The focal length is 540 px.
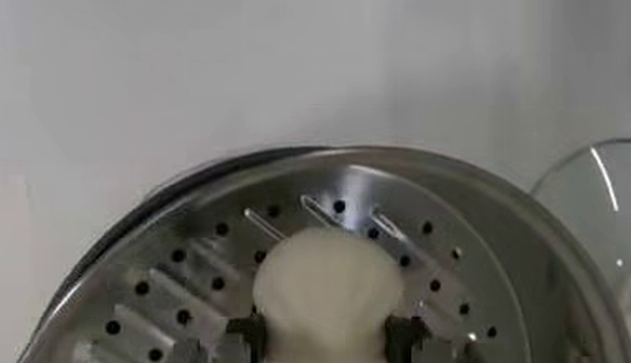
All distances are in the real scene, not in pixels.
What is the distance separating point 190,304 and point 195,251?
0.027 m

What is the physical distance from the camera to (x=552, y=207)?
51.4 cm

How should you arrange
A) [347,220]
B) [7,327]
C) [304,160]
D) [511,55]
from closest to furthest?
[304,160] < [347,220] < [7,327] < [511,55]

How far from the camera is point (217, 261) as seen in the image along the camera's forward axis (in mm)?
267

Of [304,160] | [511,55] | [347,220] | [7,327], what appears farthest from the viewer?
[511,55]

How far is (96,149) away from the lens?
38.5cm

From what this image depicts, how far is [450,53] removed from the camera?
475 millimetres

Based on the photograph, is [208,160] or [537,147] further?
[537,147]

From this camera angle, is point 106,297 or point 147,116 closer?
point 106,297

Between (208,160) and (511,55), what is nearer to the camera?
(208,160)

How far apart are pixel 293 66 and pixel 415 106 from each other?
11.2cm

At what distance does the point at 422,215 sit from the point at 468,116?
211 millimetres

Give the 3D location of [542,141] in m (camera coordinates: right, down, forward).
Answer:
(0.210, -0.037, 0.508)

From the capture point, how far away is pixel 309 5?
0.433 meters

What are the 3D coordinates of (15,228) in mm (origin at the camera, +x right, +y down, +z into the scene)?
(-210, 33, 369)

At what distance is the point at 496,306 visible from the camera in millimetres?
321

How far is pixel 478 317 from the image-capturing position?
31.8cm

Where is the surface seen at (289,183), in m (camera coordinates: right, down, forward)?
(-0.013, 0.001, 0.273)

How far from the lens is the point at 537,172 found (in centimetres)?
50.8

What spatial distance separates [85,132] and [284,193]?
18.9cm

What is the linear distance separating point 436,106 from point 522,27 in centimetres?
11.4

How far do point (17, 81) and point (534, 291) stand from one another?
1.176 ft

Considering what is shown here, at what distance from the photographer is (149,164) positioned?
39.7cm
